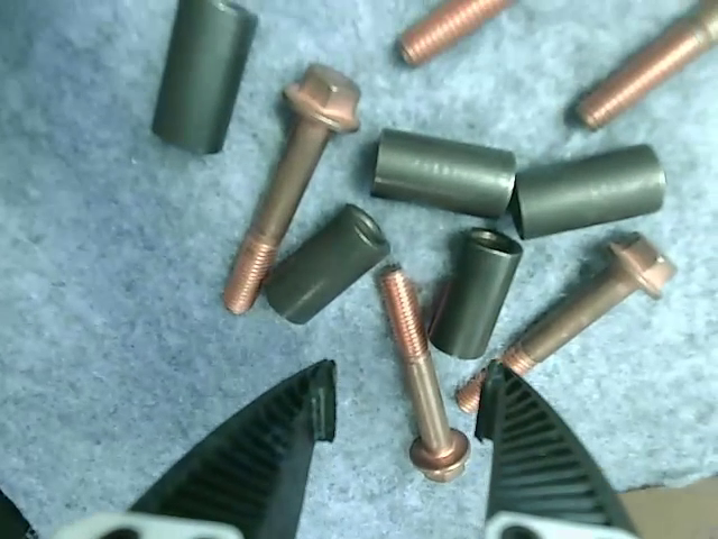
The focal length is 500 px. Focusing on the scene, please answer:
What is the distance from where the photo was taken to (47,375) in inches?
6.87

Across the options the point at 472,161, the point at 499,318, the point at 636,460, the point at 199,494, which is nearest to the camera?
the point at 199,494

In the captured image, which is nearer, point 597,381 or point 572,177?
point 572,177

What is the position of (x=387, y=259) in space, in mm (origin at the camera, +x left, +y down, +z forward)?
(-5, -3, 149)

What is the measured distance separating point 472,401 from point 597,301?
1.99 inches

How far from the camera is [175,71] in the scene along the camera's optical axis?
114 mm

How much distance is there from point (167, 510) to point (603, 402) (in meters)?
0.14

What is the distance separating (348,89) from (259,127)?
0.03 m

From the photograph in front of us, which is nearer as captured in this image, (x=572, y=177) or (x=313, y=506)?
(x=572, y=177)

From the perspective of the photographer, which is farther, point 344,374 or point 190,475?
point 344,374

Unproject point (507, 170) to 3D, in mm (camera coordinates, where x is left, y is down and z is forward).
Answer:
(-32, -24, 121)

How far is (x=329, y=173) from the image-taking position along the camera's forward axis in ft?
0.45

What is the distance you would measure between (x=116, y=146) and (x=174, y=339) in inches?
2.48

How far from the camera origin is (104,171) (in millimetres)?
140

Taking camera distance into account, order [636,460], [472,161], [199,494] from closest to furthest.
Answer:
[199,494] → [472,161] → [636,460]

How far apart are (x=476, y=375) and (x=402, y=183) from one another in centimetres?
7.5

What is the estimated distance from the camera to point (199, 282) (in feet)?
0.51

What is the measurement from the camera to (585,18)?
117 millimetres

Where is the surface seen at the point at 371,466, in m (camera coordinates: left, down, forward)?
(0.000, 0.072, 0.187)

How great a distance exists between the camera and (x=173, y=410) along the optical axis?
0.588 ft

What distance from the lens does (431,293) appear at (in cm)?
15.3

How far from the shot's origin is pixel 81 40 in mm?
125

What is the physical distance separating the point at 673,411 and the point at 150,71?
0.619ft
